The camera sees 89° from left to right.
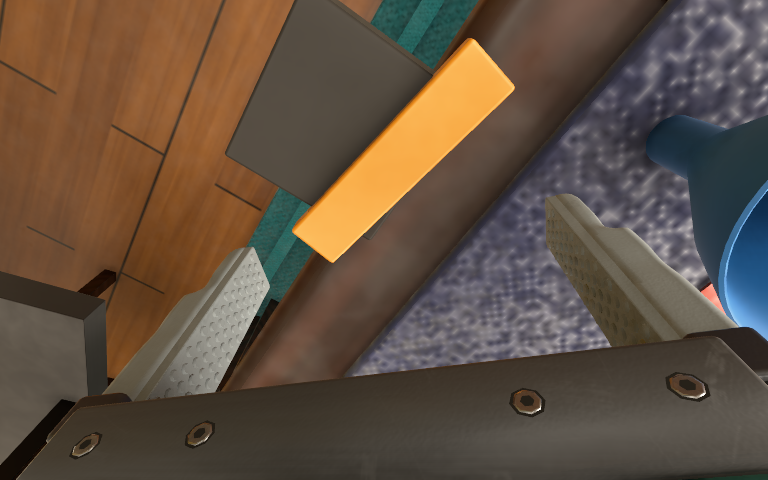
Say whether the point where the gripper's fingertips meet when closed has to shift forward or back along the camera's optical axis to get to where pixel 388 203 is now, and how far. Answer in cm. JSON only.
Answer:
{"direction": "forward", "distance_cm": 5.2}

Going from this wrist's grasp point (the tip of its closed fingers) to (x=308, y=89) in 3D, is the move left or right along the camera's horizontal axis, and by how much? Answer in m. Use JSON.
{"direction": "left", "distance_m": 0.040}

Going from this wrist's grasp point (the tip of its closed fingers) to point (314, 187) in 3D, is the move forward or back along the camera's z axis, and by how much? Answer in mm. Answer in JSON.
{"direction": "forward", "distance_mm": 56}

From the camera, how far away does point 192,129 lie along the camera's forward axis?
3.273ft

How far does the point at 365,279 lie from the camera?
295 mm

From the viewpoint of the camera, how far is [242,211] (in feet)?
3.610

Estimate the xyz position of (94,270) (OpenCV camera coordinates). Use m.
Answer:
(-0.898, 0.095, 1.224)

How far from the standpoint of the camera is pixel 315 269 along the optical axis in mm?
301

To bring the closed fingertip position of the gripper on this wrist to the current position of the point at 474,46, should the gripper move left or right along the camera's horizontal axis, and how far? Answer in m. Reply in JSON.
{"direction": "right", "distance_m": 0.034}

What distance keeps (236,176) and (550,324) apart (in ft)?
3.110

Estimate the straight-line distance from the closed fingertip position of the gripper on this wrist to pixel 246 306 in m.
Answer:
0.060

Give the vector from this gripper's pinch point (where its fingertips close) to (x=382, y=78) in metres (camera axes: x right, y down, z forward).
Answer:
(-0.006, -0.076, 0.029)

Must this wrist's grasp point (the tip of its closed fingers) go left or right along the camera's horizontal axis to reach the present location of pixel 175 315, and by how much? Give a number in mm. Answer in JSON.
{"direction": "left", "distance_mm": 69}

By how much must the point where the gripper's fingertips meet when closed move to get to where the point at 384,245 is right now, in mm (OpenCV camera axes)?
(-5, 2, 128)

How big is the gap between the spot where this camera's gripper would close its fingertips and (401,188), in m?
0.055

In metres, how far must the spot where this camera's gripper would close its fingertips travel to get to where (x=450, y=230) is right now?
0.127

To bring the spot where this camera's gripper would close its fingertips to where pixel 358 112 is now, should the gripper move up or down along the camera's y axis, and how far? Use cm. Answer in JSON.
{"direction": "up", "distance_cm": 6.3}

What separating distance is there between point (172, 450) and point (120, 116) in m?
1.174

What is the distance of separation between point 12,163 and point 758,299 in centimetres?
148.7

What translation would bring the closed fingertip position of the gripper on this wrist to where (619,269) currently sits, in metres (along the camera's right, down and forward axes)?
(0.053, 0.005, -0.056)
